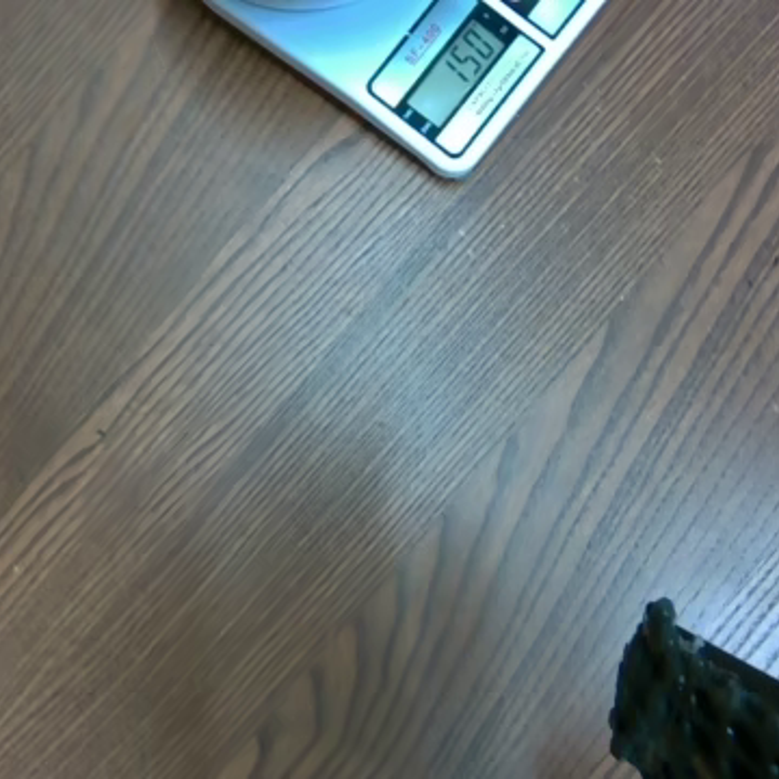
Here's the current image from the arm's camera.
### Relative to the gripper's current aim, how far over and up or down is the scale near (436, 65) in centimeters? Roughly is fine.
right 7; up 6

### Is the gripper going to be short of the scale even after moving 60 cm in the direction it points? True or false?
false

